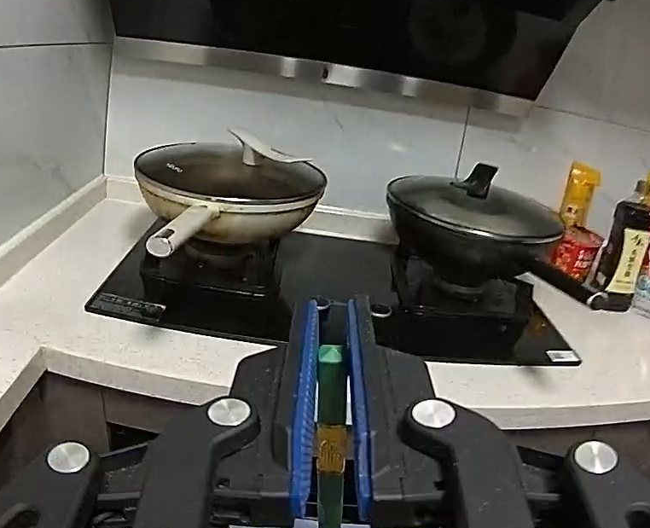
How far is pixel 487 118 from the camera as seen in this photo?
1087 mm

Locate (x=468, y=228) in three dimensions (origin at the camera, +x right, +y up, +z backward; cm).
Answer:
(21.4, 5.0, -76.2)

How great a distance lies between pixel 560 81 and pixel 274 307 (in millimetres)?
811

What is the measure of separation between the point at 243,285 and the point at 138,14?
1.835ft

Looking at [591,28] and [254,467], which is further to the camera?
[591,28]

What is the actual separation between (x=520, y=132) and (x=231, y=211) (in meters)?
0.715

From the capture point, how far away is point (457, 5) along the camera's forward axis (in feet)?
2.737

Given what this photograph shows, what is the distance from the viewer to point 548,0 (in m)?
0.776

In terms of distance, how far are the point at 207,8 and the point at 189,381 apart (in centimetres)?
66.6

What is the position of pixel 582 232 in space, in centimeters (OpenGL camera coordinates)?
(58.1, 5.4, -108.9)

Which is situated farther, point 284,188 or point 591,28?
point 591,28

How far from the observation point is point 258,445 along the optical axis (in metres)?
0.080

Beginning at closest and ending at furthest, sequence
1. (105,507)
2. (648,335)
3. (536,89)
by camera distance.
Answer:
1. (105,507)
2. (648,335)
3. (536,89)

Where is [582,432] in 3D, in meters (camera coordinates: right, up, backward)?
(0.383, -0.271, -0.703)

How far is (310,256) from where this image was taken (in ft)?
3.328

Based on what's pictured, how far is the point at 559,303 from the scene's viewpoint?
0.977 m

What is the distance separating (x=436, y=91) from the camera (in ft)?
3.294

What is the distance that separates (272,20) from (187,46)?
7.46 inches

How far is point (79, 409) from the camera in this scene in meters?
0.660

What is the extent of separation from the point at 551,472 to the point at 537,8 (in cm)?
94.2

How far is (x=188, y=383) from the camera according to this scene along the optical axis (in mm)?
625

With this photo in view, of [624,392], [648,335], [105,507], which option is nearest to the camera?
[105,507]
